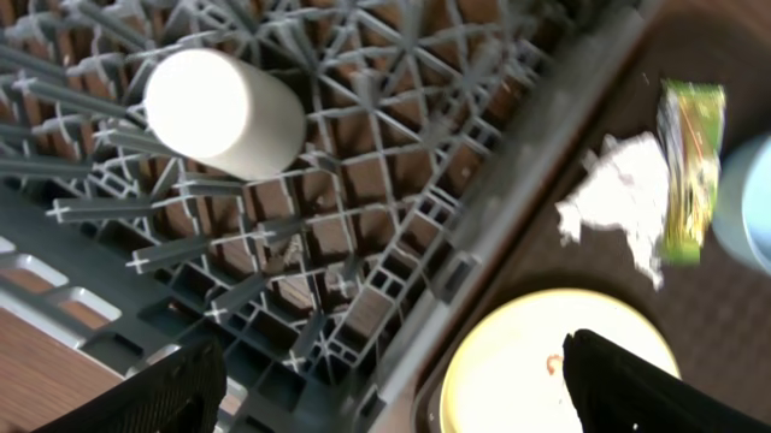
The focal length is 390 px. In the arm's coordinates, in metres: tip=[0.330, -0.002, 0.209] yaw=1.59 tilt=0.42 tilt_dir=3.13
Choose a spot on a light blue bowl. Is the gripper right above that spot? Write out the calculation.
Light blue bowl: pixel (742, 211)
Going straight down, the gripper lands at: (382, 252)
Offset right in the image ~ 0.256 m
Offset up in the image ~ 0.034 m
Image right, in the arm's axes = (cos(yaw), sin(yaw)) = (cos(1.59), sin(1.59)) = (-0.019, 1.000)
Image up, in the arm's axes = (-sin(yaw), cos(yaw)) = (-1.000, -0.019)
Move = offset right * image right + offset up * image up = 0.256 * (-0.019, 1.000) + 0.034 * (-1.000, -0.019) = (-0.039, 0.255) m
Goal = tip + move = (0.330, -0.002) + (-0.039, 0.255) = (0.291, 0.253) m
Distance to move = sqrt((-0.039)**2 + 0.255**2) = 0.258 m
Lined up (within 0.02 m)? 0.258 >= 0.02, so no
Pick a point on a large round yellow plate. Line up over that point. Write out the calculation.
Large round yellow plate: pixel (504, 391)
Going straight down, the gripper lands at: (382, 252)
Offset right in the image ~ 0.099 m
Offset up in the image ~ -0.113 m
Image right, in the arm's axes = (cos(yaw), sin(yaw)) = (cos(1.59), sin(1.59)) = (-0.019, 1.000)
Image up, in the arm's axes = (-sin(yaw), cos(yaw)) = (-1.000, -0.019)
Move = offset right * image right + offset up * image up = 0.099 * (-0.019, 1.000) + (-0.113) * (-1.000, -0.019) = (0.111, 0.101) m
Goal = tip + move = (0.330, -0.002) + (0.111, 0.101) = (0.441, 0.099) m
Distance to move = sqrt(0.111**2 + 0.101**2) = 0.150 m
Lined up already (within 0.02 m)? 0.150 >= 0.02, so no
